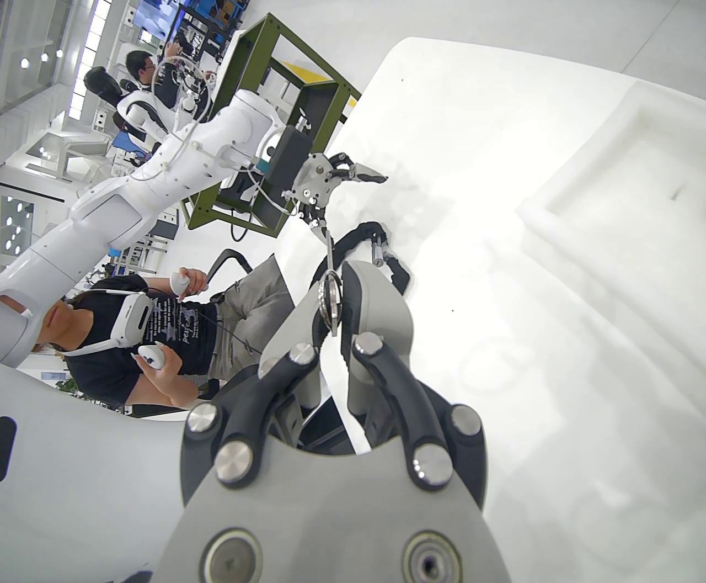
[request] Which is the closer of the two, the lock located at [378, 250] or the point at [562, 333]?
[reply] point at [562, 333]
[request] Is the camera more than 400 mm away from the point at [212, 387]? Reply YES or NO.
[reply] YES
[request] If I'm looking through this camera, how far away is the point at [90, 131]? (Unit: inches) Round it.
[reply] 152
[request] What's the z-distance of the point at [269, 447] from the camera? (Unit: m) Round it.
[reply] 0.06
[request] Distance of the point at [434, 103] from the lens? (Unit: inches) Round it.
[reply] 17
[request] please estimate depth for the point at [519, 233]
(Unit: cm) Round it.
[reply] 31
